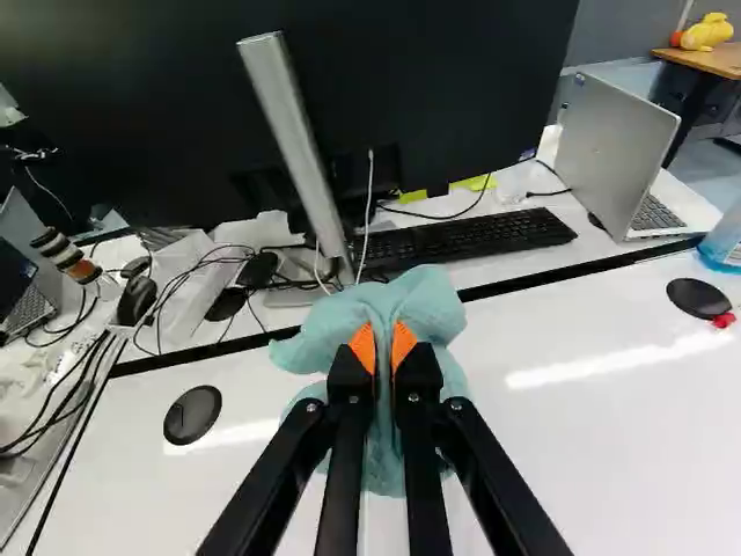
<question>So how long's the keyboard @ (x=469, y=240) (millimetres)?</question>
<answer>Roughly 398 mm.</answer>
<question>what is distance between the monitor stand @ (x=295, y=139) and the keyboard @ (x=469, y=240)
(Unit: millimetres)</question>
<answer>Best guess: 366 mm.</answer>
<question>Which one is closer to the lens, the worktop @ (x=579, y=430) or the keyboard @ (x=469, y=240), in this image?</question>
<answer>The worktop is closer to the camera.</answer>
